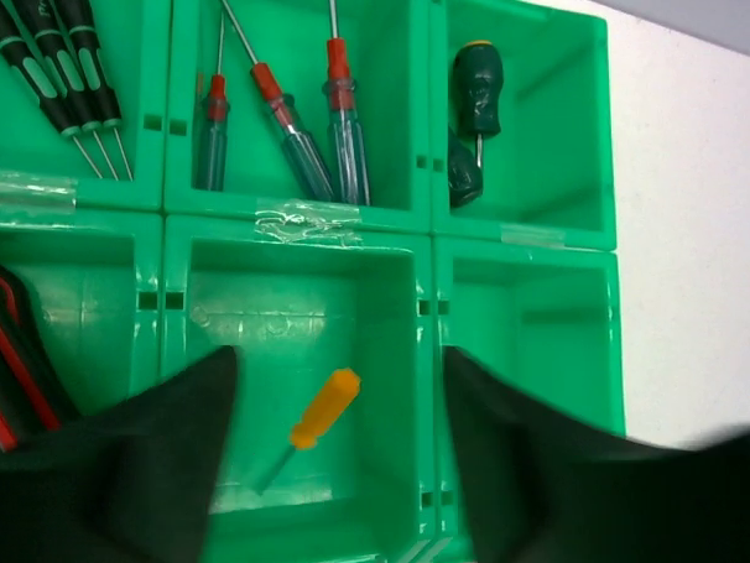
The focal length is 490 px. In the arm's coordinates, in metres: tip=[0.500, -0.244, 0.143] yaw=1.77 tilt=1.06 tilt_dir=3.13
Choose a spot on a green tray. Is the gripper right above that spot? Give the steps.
Green tray: pixel (313, 308)
Going straight down, the gripper lands at: (263, 363)
Error right in the image ≈ 0.029 m
Error up in the image ≈ 0.032 m
Image right, in the arm's axes = (cos(yaw), sin(yaw)) = (cos(1.77), sin(1.77)) = (-0.198, 0.980)
Image up, in the arm's axes = (-sin(yaw), cos(yaw)) = (-0.980, -0.198)
Move = error right * image right + error up * image up = 0.029 * (-0.198, 0.980) + 0.032 * (-0.980, -0.198) = (-0.037, 0.022) m
Goal = tip + move = (0.500, -0.244) + (-0.037, 0.022) = (0.463, -0.222) m
Distance to move = sqrt((-0.037)^2 + 0.022^2) = 0.043 m
Lined up (within 0.02 m)? 0.043 >= 0.02, so no
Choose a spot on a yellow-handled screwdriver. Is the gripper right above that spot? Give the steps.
Yellow-handled screwdriver: pixel (338, 392)
Going straight down, the gripper lands at: (263, 363)
Error right in the image ≈ 0.019 m
Error up in the image ≈ -0.013 m
Image right, in the arm's axes = (cos(yaw), sin(yaw)) = (cos(1.77), sin(1.77)) = (-0.198, 0.980)
Image up, in the arm's axes = (-sin(yaw), cos(yaw)) = (-0.980, -0.198)
Move = error right * image right + error up * image up = 0.019 * (-0.198, 0.980) + (-0.013) * (-0.980, -0.198) = (0.009, 0.021) m
Goal = tip + move = (0.500, -0.244) + (0.009, 0.021) = (0.509, -0.223) m
Distance to move = sqrt(0.009^2 + 0.021^2) = 0.023 m
Lined up (within 0.02 m)? 0.023 >= 0.02, so no
